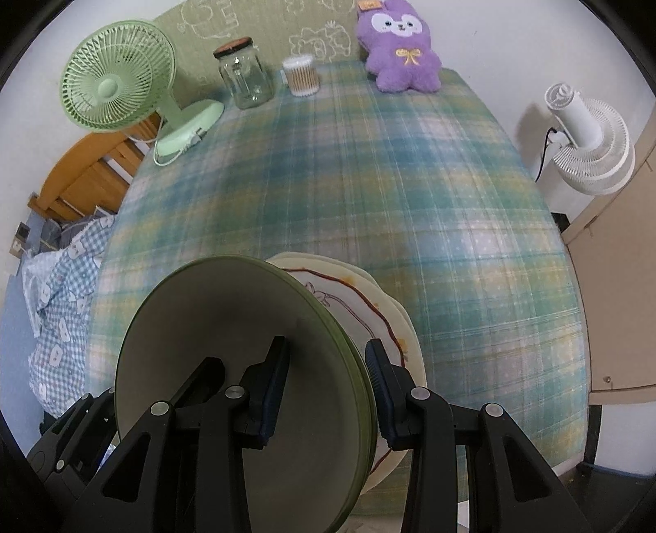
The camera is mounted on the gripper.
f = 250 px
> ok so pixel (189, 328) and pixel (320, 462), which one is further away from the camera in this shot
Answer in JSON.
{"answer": "pixel (189, 328)"}
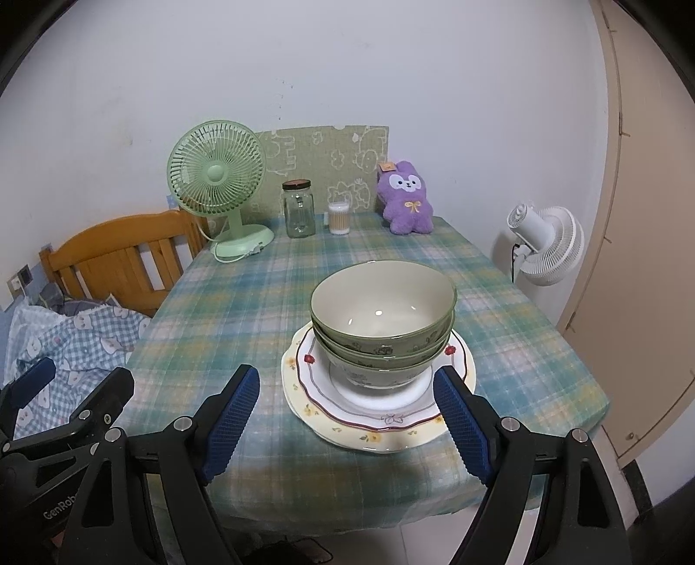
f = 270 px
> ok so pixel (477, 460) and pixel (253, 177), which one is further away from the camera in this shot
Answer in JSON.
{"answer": "pixel (253, 177)"}
